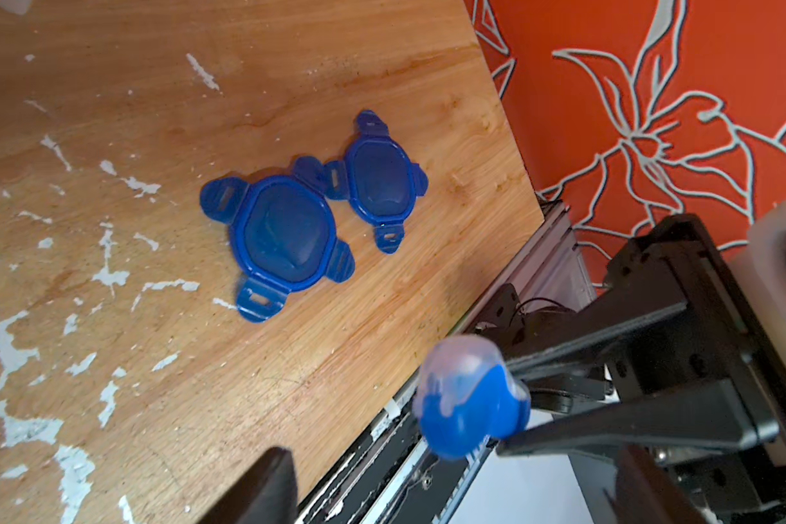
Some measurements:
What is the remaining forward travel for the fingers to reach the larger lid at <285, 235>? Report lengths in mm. 236 mm
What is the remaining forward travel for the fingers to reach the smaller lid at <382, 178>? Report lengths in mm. 335 mm
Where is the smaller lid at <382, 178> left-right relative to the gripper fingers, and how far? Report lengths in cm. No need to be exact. 7 cm left
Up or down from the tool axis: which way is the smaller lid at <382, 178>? down
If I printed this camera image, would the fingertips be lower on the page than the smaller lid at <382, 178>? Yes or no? yes
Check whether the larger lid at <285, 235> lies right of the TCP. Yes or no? no
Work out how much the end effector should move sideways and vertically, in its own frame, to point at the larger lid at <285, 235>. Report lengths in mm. 132 mm left, 74 mm down
